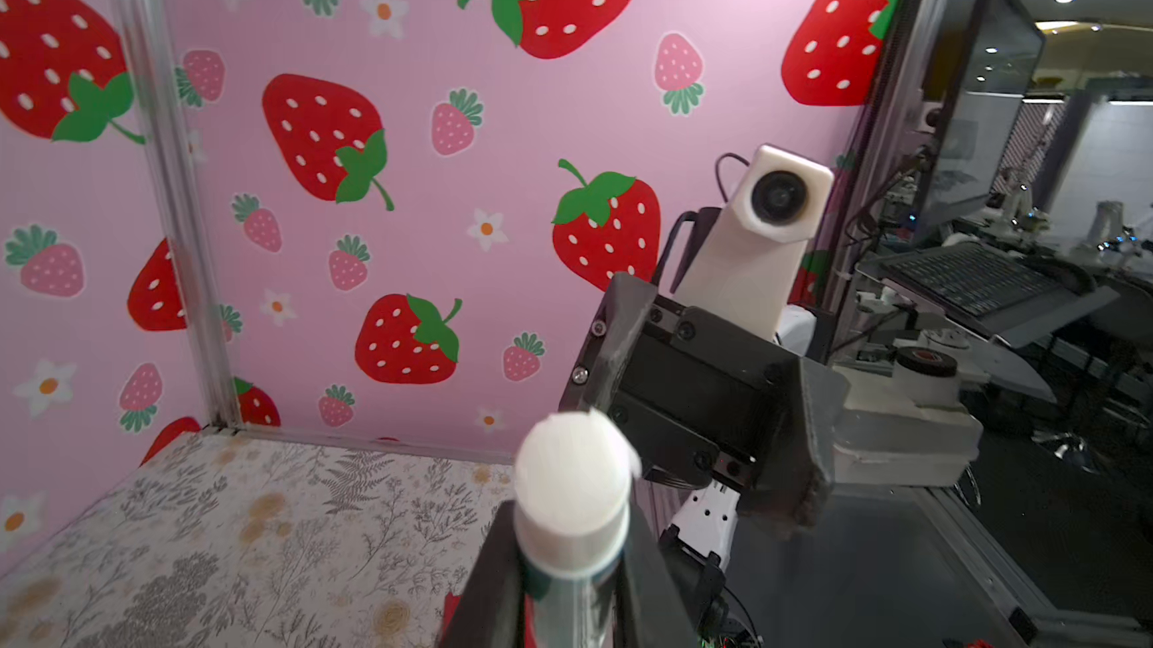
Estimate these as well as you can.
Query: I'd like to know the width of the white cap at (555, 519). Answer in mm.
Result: 16 millimeters
